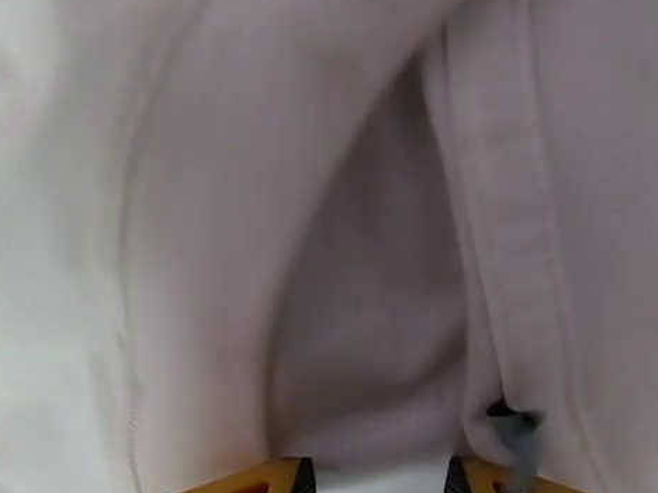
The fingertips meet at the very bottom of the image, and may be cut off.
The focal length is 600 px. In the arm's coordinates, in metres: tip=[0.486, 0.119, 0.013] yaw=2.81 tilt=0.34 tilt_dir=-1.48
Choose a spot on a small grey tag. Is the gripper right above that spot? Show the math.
Small grey tag: pixel (518, 436)
Going straight down, the gripper lands at: (394, 476)
Offset right in the image ~ 0.020 m
Offset up in the image ~ 0.012 m
Image right, in the arm's axes = (cos(yaw), sin(yaw)) = (cos(2.81), sin(2.81)) = (-0.946, 0.326)
Image up, in the arm's axes = (-sin(yaw), cos(yaw)) = (-0.326, -0.946)
Move = offset right * image right + offset up * image up = 0.020 * (-0.946, 0.326) + 0.012 * (-0.326, -0.946) = (-0.023, -0.005) m
New position = tip + move = (0.486, 0.119) + (-0.023, -0.005) = (0.463, 0.114) m
Distance to move = sqrt((-0.023)**2 + (-0.005)**2) = 0.024 m
Lined up (within 0.02 m)? 0.024 >= 0.02, so no
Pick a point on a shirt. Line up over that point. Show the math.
Shirt: pixel (222, 107)
Going straight down, the gripper lands at: (394, 476)
Offset right in the image ~ -0.023 m
Offset up in the image ~ 0.062 m
Image right, in the arm's axes = (cos(yaw), sin(yaw)) = (cos(2.81), sin(2.81)) = (-0.946, 0.326)
Image up, in the arm's axes = (-sin(yaw), cos(yaw)) = (-0.326, -0.946)
Move = offset right * image right + offset up * image up = -0.023 * (-0.946, 0.326) + 0.062 * (-0.326, -0.946) = (0.002, -0.066) m
New position = tip + move = (0.486, 0.119) + (0.002, -0.066) = (0.488, 0.053) m
Distance to move = sqrt(0.002**2 + (-0.066)**2) = 0.066 m
Lined up to begin with (within 0.02 m)? 0.066 >= 0.02, so no
